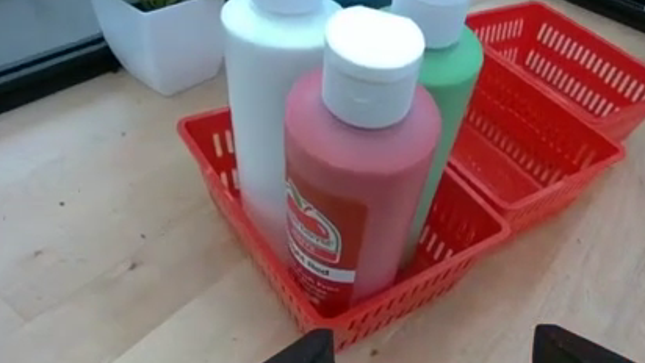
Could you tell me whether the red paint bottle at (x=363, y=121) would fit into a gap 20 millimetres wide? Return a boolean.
false
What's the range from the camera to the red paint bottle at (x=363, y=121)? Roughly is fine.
roughly 150 millimetres
